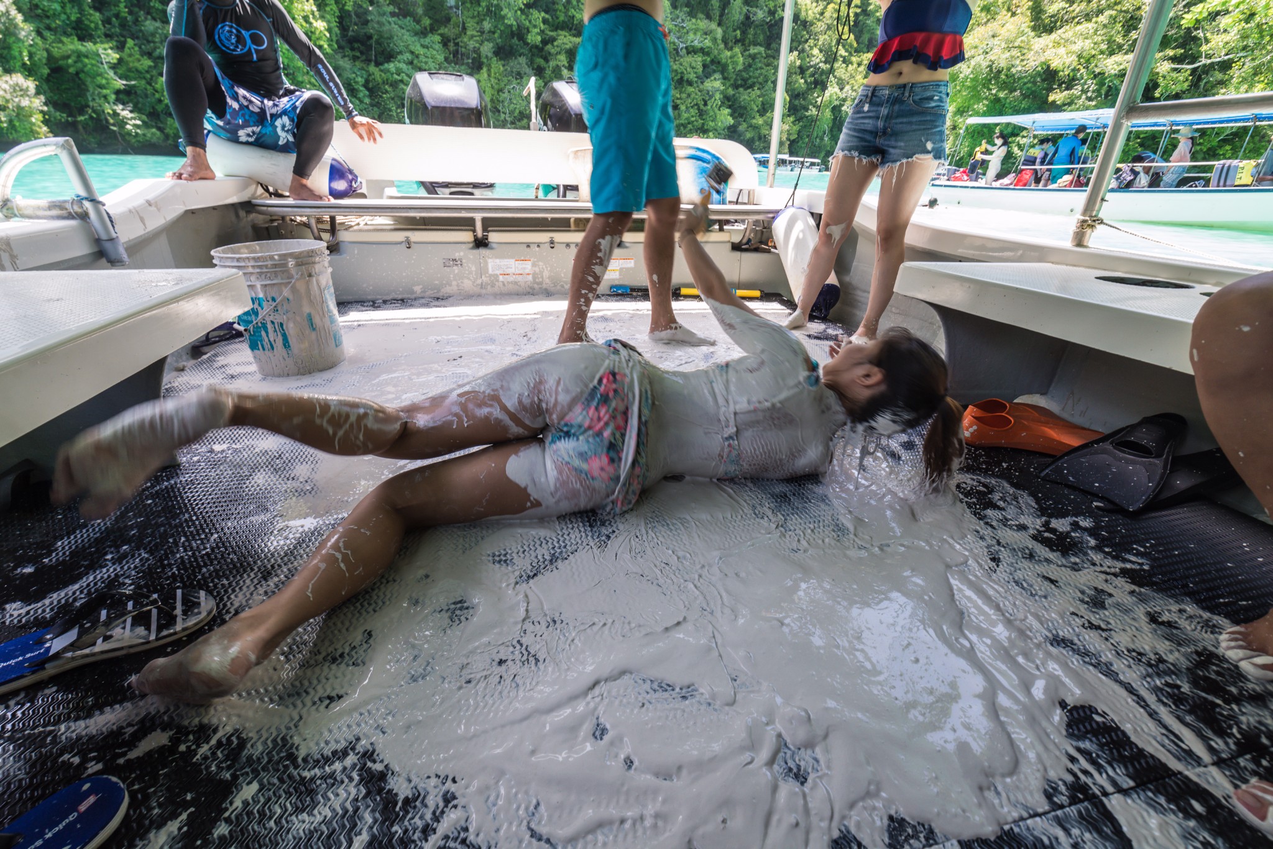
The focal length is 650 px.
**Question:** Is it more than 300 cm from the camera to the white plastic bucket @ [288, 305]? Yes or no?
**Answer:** No

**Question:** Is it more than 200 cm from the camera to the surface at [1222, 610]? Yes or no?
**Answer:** No

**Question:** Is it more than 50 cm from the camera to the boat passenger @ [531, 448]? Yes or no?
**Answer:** Yes

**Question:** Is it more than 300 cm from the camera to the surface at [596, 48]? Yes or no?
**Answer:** No

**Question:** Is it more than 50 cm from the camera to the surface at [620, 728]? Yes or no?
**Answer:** Yes

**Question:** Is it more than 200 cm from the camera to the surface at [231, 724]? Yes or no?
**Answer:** No

